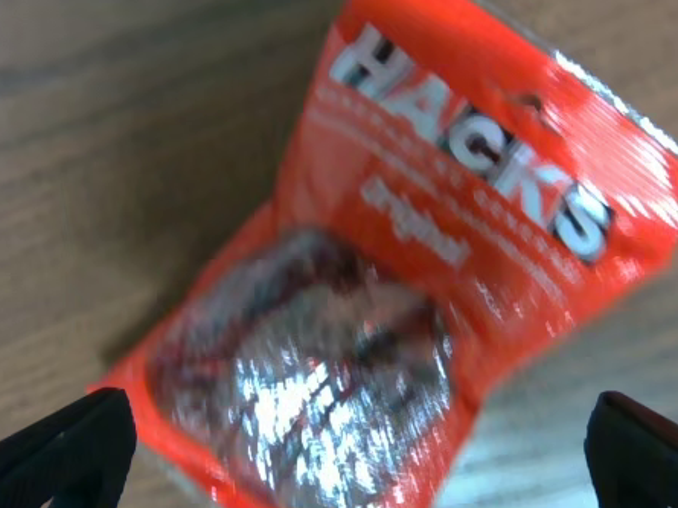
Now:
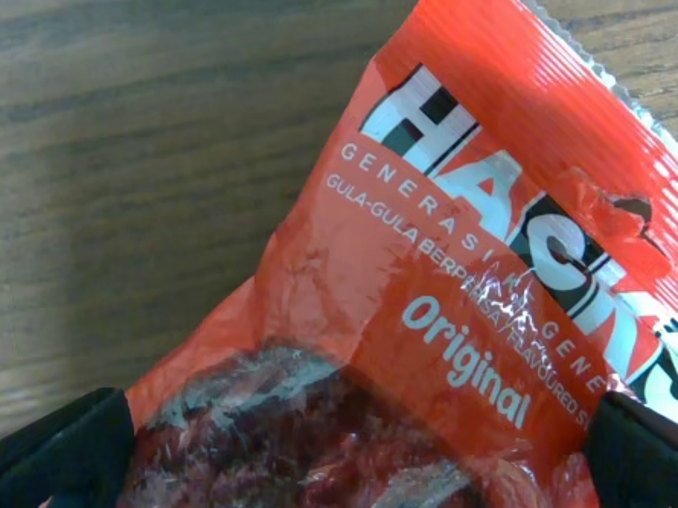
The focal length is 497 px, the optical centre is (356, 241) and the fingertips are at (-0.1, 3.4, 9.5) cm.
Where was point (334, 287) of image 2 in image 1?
[318, 187]
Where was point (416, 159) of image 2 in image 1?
[367, 91]
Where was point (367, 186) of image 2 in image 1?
[336, 114]
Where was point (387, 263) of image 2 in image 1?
[352, 166]
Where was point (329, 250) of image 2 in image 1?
[313, 162]
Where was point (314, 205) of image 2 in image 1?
[303, 133]
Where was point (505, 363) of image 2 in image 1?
[446, 225]
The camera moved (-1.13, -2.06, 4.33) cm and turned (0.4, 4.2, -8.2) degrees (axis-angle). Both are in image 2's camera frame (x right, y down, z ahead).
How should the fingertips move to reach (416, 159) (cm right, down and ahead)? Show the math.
In image 1: (367, 91)
Lens distortion: small
Without the rotation = (367, 91) rotated by (-0.4, -4.2, 8.2) degrees = (352, 95)
Shift in x = 352 - 416 = -64 px
Pixels from centre = 352 - 356 = -4 px
Depth = (focal length * move right - pixels from centre * move ahead) / shift = (497 * (-1.13) - (-4) * 4.33) / (-64) = (-561.61 - (-17.32)) / (-64) = -544.29 / (-64) = 8.5 cm
Right of the camera = (x - centre x) * depth / focal length = (416 - 356) * 8.5 / 497 = 1.0 cm
Down from the camera = (y - centre y) * depth / focal length = (159 - 241) * 8.5 / 497 = -1.4 cm
From the fingertips = (right, down, depth) - fingertips = (1.0, -1.4, 8.5) - (-0.1, 3.4, 9.5) = (1.1, -4.8, -1.0) cm
Would closing now pinch that exact spot? no
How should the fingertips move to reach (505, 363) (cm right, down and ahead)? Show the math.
In image 1: (446, 225)
Lens distortion: small
Without the rotation = (446, 225) rotated by (-0.4, -4.2, 8.2) degrees = (410, 239)
Shift in y = 239 - 363 = -124 px
Pixels from centre = 239 - 241 = -2 px
Depth = (focal length * move down - pixels from centre * move ahead) / shift = (497 * (-2.06) - (-2) * 4.33) / (-124) = (-1023.82 - (-8.66)) / (-124) = -1015.16 / (-124) = 8.2 cm
Right of the camera = (x - centre x) * depth / focal length = (505 - 356) * 8.2 / 497 = 2.5 cm
Down from the camera = (y - centre y) * depth / focal length = (363 - 241) * 8.2 / 497 = 2.0 cm
From the fingertips = (right, down, depth) - fingertips = (2.5, 2.0, 8.2) - (-0.1, 3.4, 9.5) = (2.6, -1.4, -1.3) cm
Would closing now pinch that exact spot? no
